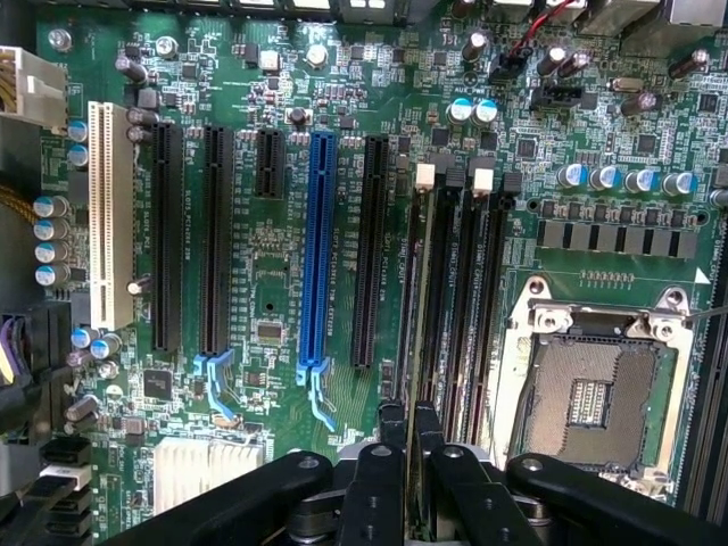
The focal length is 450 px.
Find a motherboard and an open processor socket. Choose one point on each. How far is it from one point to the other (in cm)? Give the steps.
Motherboard: at (273, 297), depth ≈ 18.4 cm
Open processor socket: at (593, 391), depth ≈ 18.4 cm
Difference in the image plane ≈ 13.7 cm
Depth difference = 18.4 - 18.4 = 0.0 cm
Straight-line distance = √(difference in the image plane² + depth difference²) = √(13.7² + 0.0²) = 13.7 cm
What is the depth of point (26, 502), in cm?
17.7
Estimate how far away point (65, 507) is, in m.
0.192
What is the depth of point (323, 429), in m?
0.191
